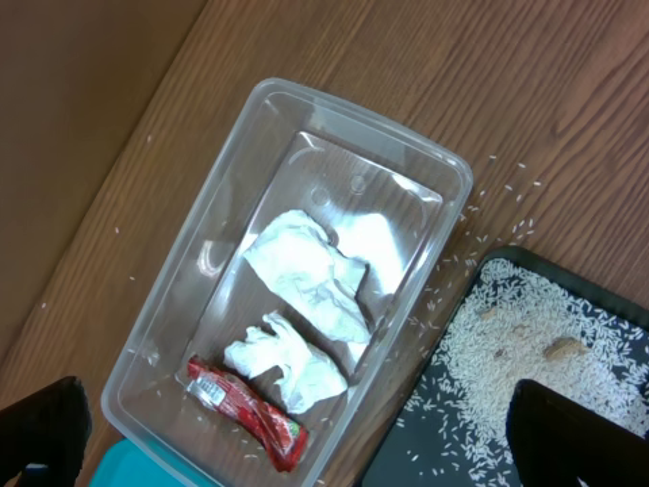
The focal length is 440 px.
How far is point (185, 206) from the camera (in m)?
0.472
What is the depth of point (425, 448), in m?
0.387
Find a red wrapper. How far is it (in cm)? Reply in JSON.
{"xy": [217, 387], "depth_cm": 41.4}
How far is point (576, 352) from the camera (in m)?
0.360
